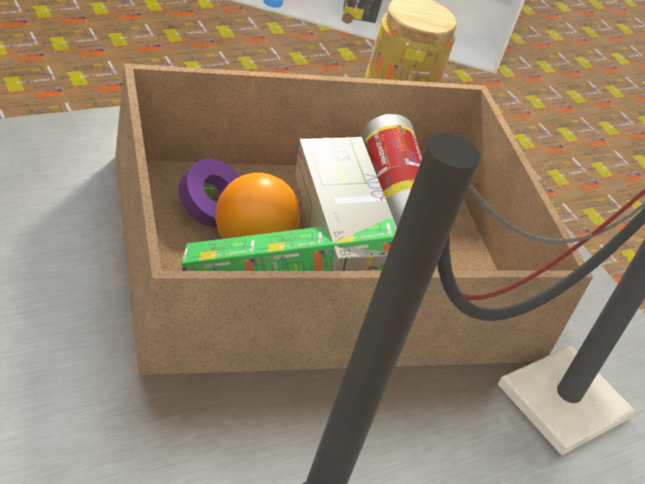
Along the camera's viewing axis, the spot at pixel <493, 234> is 1.07 m out.
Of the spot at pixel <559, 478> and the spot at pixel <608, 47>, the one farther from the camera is the spot at pixel <608, 47>.
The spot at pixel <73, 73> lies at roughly 2.54 m from the camera.
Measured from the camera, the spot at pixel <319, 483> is 0.72 m away.
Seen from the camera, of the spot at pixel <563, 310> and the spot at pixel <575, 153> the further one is the spot at pixel <575, 153>.
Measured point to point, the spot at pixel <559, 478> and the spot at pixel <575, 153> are 2.01 m apart.
